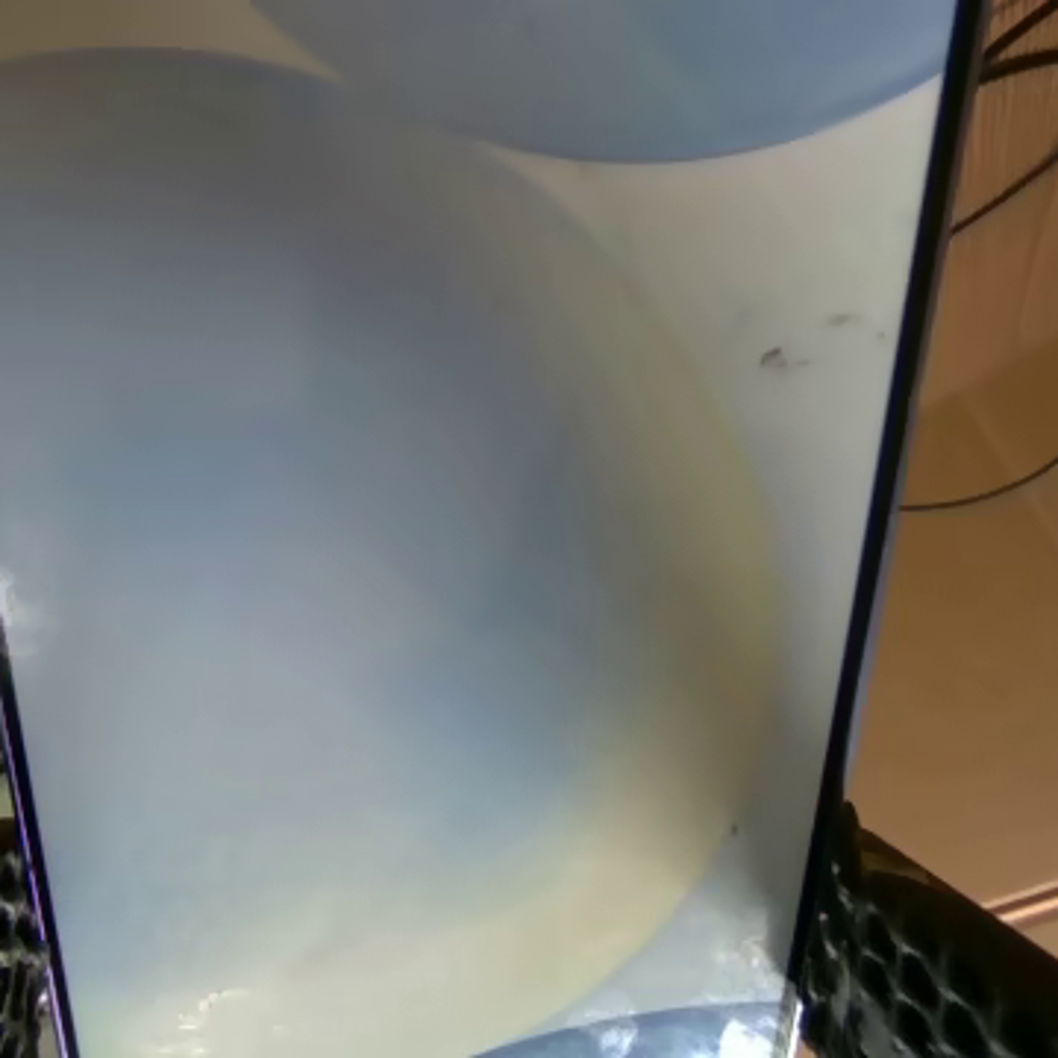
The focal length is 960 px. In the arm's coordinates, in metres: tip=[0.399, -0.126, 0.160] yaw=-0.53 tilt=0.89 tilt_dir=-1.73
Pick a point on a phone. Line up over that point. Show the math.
Phone: pixel (427, 289)
Going straight down, the gripper lands at: (431, 869)
Error right in the picture ≈ 0.017 m
Error up in the picture ≈ 0.038 m
Picture right, in the arm's axes = (cos(yaw), sin(yaw)) = (cos(-0.53), sin(-0.53)) = (0.863, -0.506)
Picture up, in the arm's axes = (-sin(yaw), cos(yaw)) = (0.506, 0.863)
Move = error right * picture right + error up * picture up = 0.017 * (0.863, -0.506) + 0.038 * (0.506, 0.863) = (0.034, 0.024) m
Target = tip + move = (0.399, -0.126) + (0.034, 0.024) = (0.433, -0.102) m
Length of the move = sqrt(0.034^2 + 0.024^2) = 0.042 m
Lined up to begin with (within 0.02 m)? 0.042 >= 0.02, so no
